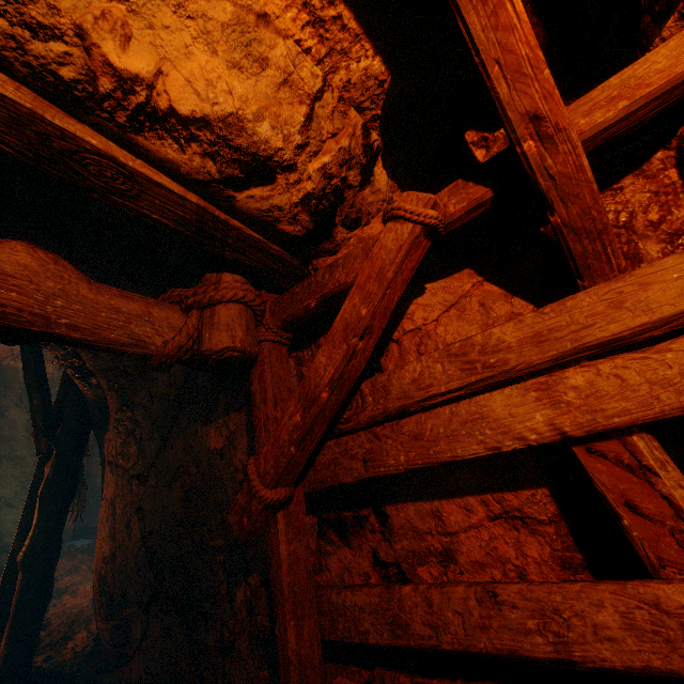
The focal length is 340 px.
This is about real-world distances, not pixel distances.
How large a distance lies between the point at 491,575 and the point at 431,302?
1.45 meters

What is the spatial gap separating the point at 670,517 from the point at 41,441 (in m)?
6.12

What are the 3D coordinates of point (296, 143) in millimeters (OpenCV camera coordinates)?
(-216, -943, 1626)

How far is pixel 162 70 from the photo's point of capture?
4.15 ft

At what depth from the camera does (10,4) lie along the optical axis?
103 cm

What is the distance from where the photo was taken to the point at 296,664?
156cm

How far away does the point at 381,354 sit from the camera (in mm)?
2152

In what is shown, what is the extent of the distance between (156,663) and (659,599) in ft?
13.6

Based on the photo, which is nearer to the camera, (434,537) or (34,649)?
(434,537)

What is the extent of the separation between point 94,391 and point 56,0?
180 inches

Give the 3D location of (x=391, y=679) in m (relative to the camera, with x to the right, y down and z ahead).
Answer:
(0.21, 1.45, 1.47)

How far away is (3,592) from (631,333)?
6.86m

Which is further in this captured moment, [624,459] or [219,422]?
[219,422]

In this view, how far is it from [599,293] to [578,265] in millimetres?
166

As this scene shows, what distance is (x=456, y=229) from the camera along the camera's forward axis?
167cm

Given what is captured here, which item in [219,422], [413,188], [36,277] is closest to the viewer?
[36,277]

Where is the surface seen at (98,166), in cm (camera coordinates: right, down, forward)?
(-100, -72, 140)

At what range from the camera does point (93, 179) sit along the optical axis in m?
1.45

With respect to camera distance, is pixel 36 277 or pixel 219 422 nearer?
pixel 36 277

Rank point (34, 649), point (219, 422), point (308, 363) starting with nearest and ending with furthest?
1. point (308, 363)
2. point (219, 422)
3. point (34, 649)

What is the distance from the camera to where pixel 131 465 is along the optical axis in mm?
3844

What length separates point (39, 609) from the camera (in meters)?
4.27

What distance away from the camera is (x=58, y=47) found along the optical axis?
44.3 inches
